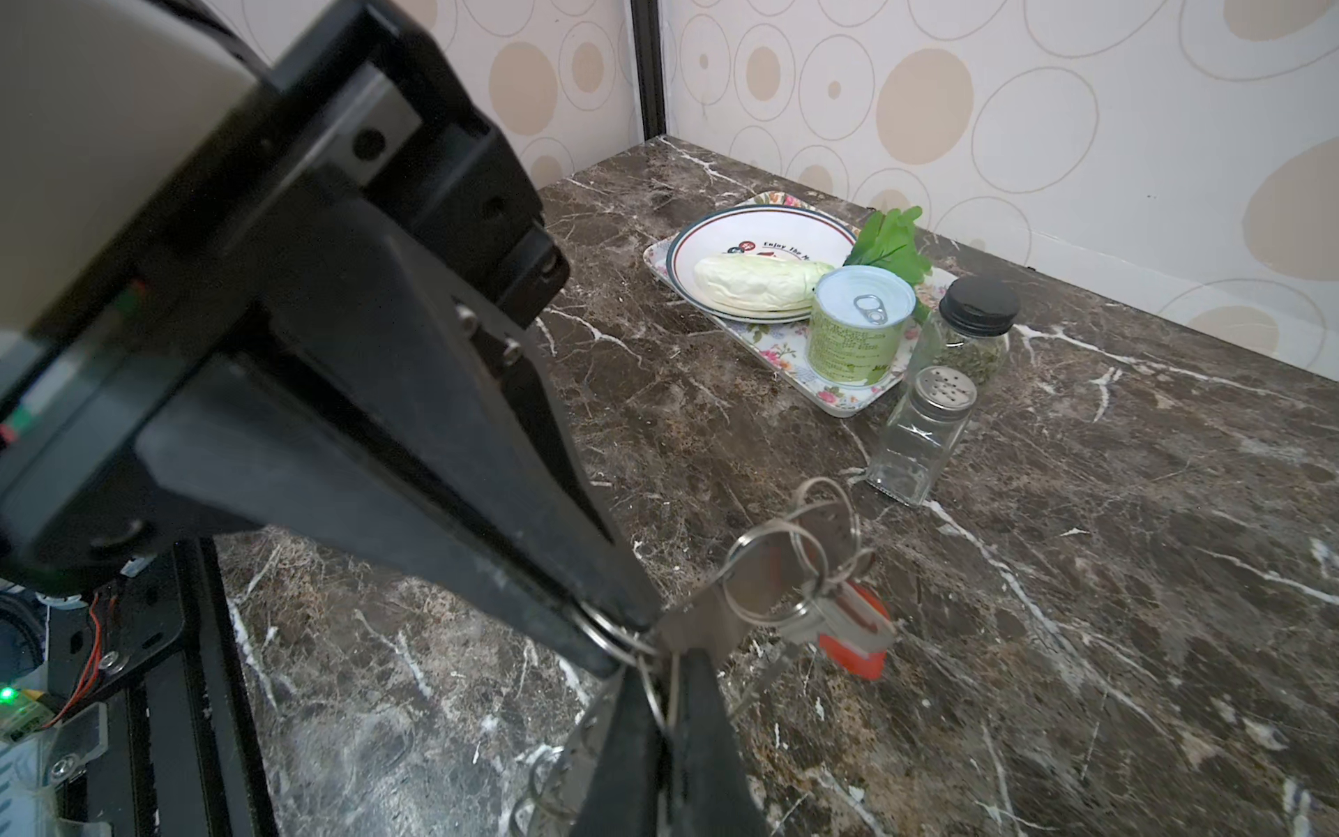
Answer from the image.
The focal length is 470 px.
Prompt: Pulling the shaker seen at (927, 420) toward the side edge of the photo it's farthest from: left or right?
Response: left

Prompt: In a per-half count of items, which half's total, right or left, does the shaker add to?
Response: right

